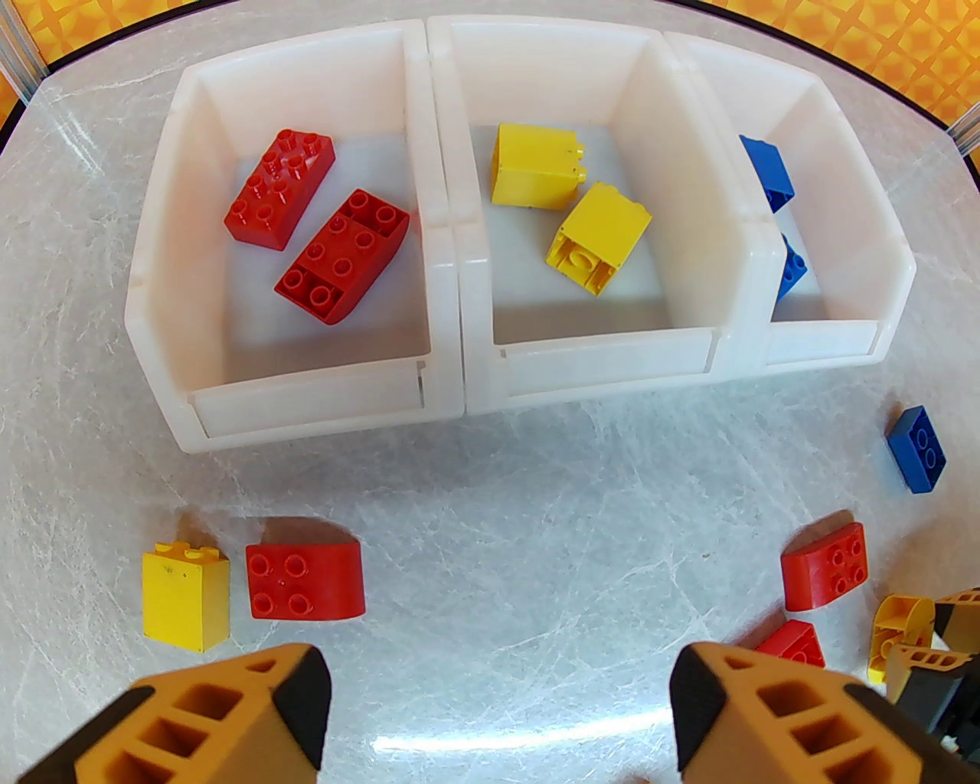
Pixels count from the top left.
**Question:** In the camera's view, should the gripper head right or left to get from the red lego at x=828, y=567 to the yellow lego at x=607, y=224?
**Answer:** Left

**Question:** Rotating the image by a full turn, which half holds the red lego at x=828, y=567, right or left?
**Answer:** Right

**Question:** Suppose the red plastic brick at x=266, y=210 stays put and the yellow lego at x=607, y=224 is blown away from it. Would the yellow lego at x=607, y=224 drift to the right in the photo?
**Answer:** Yes

